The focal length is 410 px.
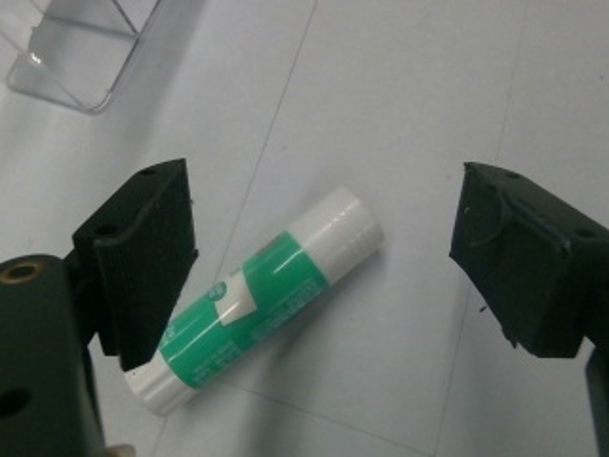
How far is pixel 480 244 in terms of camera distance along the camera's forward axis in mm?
101

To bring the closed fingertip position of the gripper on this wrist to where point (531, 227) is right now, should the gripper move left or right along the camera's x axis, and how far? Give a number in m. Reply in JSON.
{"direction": "right", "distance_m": 0.042}

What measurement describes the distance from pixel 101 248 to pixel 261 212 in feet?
0.32

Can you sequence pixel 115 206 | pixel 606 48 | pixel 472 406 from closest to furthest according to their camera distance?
pixel 115 206, pixel 472 406, pixel 606 48

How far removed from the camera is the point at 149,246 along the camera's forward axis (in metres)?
0.08

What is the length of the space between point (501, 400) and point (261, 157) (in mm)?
126

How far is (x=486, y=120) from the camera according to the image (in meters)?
0.17

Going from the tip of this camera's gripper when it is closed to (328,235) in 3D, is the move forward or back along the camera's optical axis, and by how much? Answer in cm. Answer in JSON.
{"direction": "forward", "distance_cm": 3.0}

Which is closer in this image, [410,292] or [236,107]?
[410,292]

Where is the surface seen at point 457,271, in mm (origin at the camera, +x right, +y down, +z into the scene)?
(56, 16, 151)

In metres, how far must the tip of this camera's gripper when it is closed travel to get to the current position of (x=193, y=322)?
0.06

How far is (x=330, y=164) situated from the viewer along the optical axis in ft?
0.55

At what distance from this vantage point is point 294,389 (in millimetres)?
148

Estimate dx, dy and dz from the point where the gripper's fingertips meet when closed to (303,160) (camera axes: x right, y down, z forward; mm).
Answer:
(-3, -23, 62)

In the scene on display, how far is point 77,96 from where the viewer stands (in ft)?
0.63

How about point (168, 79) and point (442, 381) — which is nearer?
point (442, 381)

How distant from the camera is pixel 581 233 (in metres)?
0.08

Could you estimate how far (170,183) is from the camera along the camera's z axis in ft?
0.31

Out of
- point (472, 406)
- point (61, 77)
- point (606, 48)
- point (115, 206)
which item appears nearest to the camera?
point (115, 206)

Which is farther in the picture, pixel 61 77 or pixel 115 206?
pixel 61 77

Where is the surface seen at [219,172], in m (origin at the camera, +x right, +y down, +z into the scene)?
(-0.035, -0.024, 0.173)

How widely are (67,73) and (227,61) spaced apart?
79 mm

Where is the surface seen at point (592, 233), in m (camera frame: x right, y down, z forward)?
(0.053, 0.001, 0.076)

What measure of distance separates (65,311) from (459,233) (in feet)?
0.30

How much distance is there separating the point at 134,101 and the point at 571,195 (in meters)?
0.19

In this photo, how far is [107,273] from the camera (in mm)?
74

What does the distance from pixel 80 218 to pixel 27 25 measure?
0.369 feet
